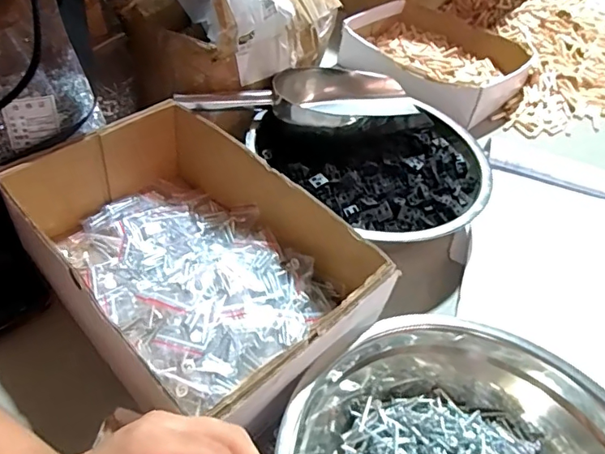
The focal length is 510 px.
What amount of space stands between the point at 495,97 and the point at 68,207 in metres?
0.57

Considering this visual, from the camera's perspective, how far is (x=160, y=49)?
0.53 metres

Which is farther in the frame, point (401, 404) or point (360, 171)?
point (360, 171)

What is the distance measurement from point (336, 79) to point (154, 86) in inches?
8.34

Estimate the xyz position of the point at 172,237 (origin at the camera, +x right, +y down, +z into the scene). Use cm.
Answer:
(-12.7, 0.9, 47.4)

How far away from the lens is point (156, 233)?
48.4 centimetres

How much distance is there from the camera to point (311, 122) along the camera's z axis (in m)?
0.52

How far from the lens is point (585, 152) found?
715 mm

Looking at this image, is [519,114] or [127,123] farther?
[519,114]

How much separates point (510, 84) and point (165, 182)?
1.634 feet

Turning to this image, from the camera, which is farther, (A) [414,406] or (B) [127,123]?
(B) [127,123]

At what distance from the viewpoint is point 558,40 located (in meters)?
0.83

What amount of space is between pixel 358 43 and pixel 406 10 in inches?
6.32

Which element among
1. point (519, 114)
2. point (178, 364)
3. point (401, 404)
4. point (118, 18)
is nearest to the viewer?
point (178, 364)

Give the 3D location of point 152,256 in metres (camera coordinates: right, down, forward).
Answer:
(-0.141, 0.026, 0.460)

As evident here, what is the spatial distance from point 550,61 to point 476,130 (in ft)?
0.64

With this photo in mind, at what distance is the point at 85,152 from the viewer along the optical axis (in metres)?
0.45

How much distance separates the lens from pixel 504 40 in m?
0.79

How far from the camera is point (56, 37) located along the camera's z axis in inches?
17.36

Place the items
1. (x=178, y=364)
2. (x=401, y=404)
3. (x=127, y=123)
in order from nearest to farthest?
1. (x=178, y=364)
2. (x=401, y=404)
3. (x=127, y=123)

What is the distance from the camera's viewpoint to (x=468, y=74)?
760 mm

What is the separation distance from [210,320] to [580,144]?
1.908 feet

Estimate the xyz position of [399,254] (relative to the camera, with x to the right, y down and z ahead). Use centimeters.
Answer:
(9.4, 2.5, 53.7)
